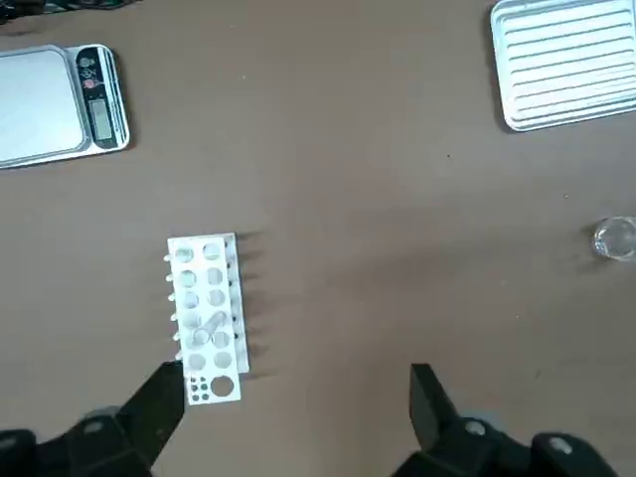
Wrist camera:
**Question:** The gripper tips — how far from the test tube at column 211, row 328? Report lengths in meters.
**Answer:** Approximately 0.386 m.

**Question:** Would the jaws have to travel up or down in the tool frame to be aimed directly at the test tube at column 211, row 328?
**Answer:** Down.

